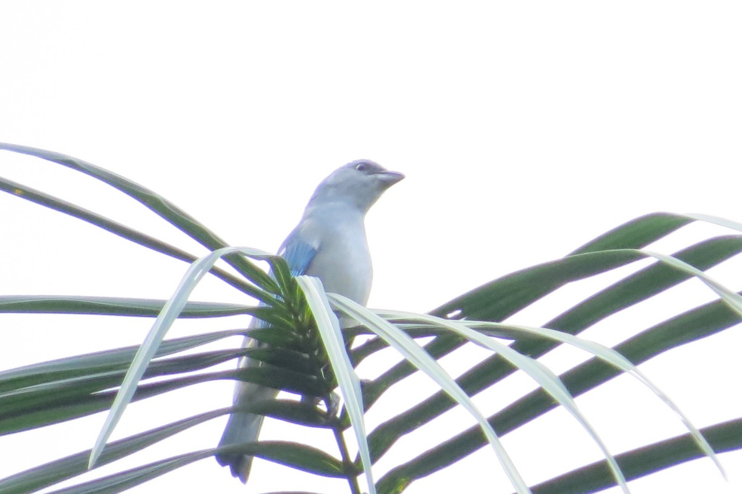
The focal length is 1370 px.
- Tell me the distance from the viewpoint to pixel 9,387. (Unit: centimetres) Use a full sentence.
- From the lens, pixel 9,387 is about 34.7 centimetres away.
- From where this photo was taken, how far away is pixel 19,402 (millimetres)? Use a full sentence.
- The estimated depth of pixel 19,402 from the camera is 351 millimetres.
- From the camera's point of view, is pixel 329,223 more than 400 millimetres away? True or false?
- true
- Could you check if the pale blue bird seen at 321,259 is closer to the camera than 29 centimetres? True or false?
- false
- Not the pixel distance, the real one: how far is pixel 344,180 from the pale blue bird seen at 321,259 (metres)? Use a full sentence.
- Measured point to point, pixel 344,180 and the pale blue bird seen at 321,259 are 0.082 metres apart.
